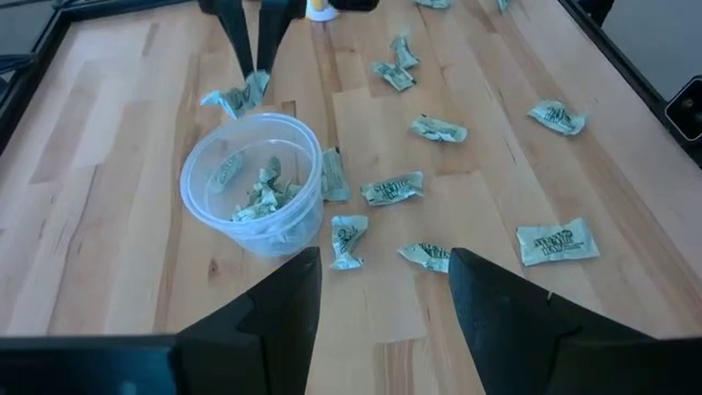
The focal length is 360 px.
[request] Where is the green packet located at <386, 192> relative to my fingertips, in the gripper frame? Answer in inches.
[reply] right: 0.8, down: 2.0, forward: 8.5
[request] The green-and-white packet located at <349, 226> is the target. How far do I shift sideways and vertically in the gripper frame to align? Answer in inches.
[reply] left: 0.6, down: 2.9
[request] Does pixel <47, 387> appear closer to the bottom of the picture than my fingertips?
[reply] yes
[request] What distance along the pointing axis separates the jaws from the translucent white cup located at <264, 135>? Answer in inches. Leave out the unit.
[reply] 8.0
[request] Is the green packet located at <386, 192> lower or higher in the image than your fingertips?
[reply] higher
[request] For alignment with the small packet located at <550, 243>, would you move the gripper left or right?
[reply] right
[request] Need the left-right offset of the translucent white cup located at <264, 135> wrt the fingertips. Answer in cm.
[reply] left: 8.6
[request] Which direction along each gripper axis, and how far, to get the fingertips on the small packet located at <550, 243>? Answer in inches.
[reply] right: 5.9, down: 3.0, forward: 6.5
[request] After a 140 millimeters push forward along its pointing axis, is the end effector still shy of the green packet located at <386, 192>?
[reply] yes
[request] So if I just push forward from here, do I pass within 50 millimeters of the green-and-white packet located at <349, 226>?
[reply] no
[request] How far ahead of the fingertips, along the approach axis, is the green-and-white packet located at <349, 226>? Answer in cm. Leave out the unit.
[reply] 19.2
